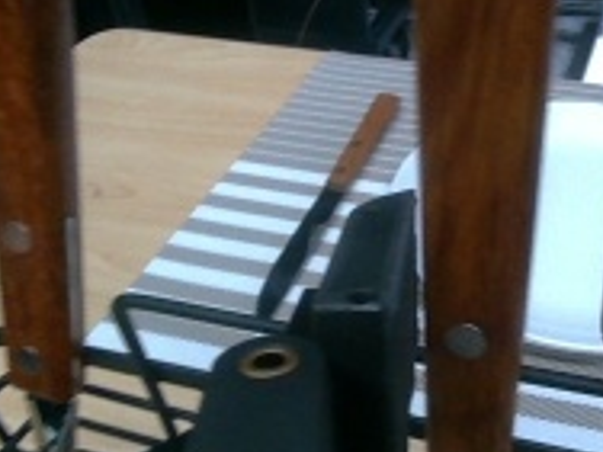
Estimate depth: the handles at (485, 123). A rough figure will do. ~8 cm
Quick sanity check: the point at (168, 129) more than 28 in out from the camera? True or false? false
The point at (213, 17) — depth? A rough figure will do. ~168 cm
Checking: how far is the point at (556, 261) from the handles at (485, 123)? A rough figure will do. ~28 cm
